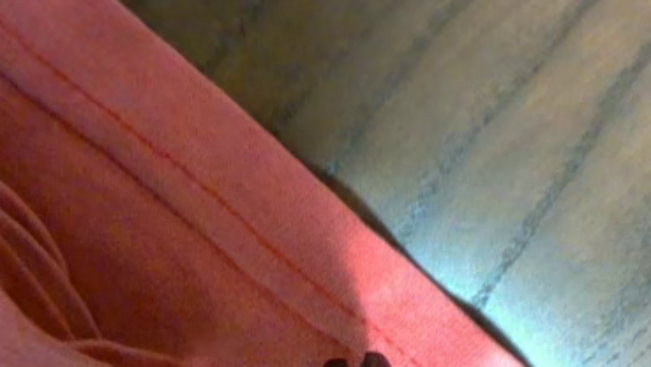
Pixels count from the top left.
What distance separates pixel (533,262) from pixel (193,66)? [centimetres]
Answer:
Around 6.6 centimetres
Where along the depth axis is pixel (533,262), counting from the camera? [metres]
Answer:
Around 0.101 metres
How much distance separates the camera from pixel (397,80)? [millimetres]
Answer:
Around 89 millimetres
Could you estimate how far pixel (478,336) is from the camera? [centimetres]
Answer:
Around 10.2 centimetres
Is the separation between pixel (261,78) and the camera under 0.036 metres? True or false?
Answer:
False
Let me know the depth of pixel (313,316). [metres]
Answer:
Around 0.096 metres
